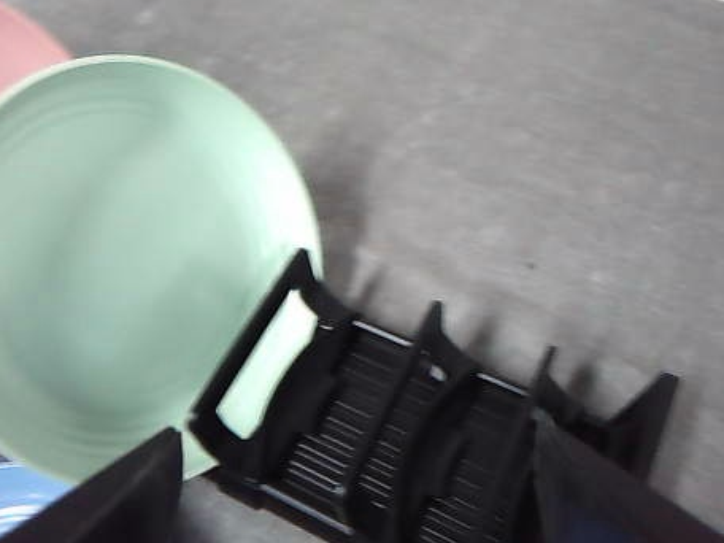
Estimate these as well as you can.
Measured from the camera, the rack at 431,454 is 36 cm away.
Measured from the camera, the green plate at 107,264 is 35 cm away.
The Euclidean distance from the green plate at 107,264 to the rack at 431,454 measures 19 cm.
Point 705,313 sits 42 cm from the camera.
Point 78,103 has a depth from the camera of 32 cm.
